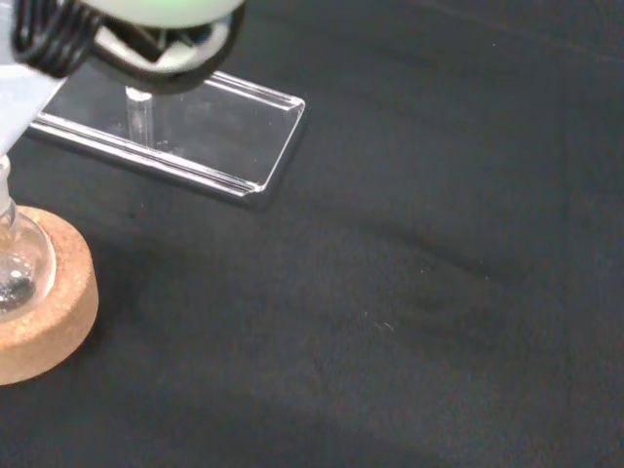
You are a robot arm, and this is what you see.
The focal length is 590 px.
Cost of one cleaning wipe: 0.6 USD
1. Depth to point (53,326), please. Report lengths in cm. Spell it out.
twenty-five centimetres
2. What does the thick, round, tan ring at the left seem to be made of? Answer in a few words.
Cork
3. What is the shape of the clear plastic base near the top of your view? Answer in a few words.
Rectangular, with rounded corners
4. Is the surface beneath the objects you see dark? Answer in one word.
Yes
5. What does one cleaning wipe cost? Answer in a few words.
0.6 USD
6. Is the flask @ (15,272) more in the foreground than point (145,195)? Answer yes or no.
yes
